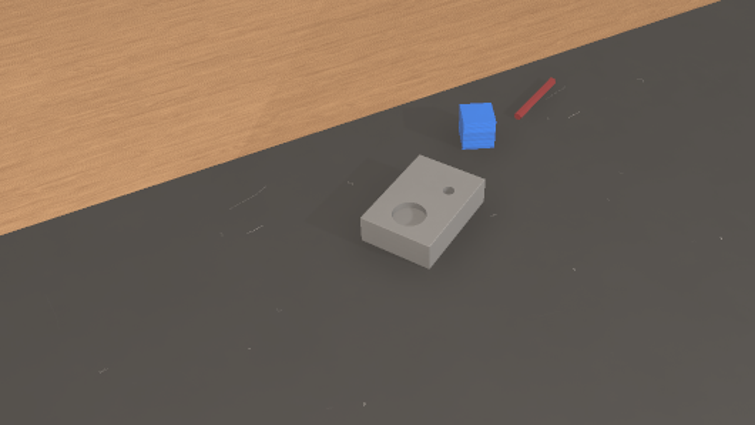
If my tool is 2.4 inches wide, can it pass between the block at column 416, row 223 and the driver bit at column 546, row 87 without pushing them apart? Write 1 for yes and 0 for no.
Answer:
1
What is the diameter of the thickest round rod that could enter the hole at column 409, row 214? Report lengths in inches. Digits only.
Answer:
1.2
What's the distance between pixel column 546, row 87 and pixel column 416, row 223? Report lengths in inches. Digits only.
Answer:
10.0
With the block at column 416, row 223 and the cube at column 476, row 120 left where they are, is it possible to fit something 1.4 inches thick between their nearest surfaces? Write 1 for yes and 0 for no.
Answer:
1
